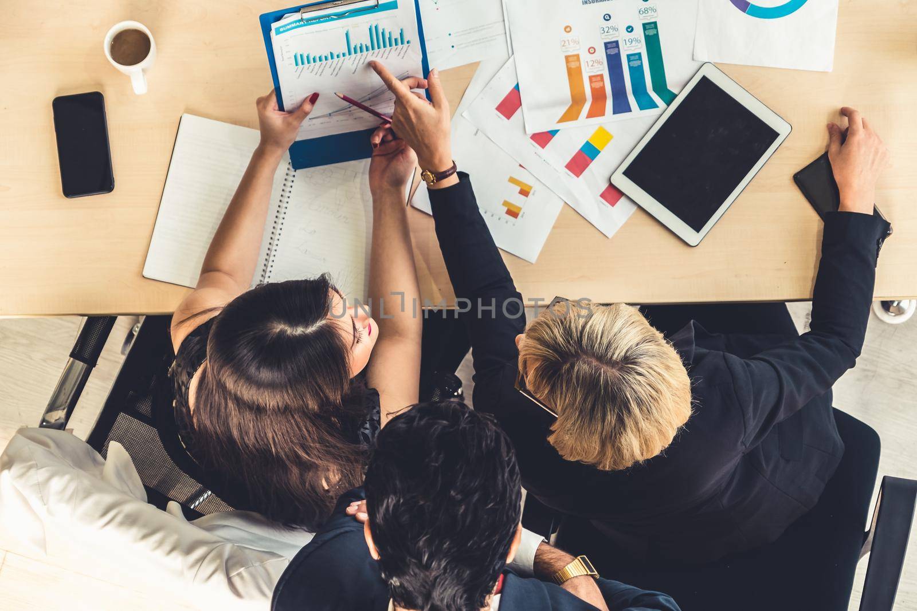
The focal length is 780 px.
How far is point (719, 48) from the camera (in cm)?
118.5
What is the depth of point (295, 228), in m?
1.23
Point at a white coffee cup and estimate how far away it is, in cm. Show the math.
Pixel: (137, 67)
Opposite edges: (121, 22), (145, 93)
Size in pixels = √((145 - 121)² + (93 - 22)²) = 75 px
Actual size ≈ 11.5 cm
Depth = focal length × actual size / size in pixels = 780 × 11.5 / 75 = 119.6 cm
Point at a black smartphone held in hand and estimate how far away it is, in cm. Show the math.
Pixel: (82, 144)
Opposite edges: (77, 93), (89, 194)
Size in pixels = √((89 - 77)² + (194 - 93)²) = 102 px
Actual size ≈ 16.0 cm
Depth = focal length × actual size / size in pixels = 780 × 16.0 / 102 = 122.4 cm
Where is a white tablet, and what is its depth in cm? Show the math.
Pixel: (701, 155)
Opposite edges: (650, 213), (751, 94)
Size in pixels = √((751 - 650)² + (213 - 94)²) = 156 px
Actual size ≈ 23.4 cm
Depth = focal length × actual size / size in pixels = 780 × 23.4 / 156 = 117.0 cm
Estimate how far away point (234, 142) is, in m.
1.23
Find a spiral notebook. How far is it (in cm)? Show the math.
Pixel: (293, 212)
Opposite edges: (163, 192), (371, 235)
Size in pixels = √((371 - 163)² + (235 - 192)²) = 212 px
Actual size ≈ 33.4 cm
Depth = focal length × actual size / size in pixels = 780 × 33.4 / 212 = 122.9 cm
